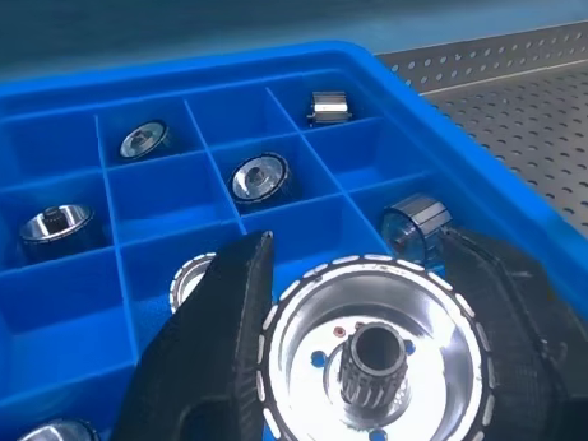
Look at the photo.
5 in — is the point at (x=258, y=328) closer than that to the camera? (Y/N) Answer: Y
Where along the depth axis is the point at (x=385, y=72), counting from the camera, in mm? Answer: approximately 301 mm
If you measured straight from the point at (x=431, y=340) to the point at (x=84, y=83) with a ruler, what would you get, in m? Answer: approximately 0.231 m
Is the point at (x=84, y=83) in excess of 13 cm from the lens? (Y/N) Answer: Y
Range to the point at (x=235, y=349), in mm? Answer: approximately 72 mm
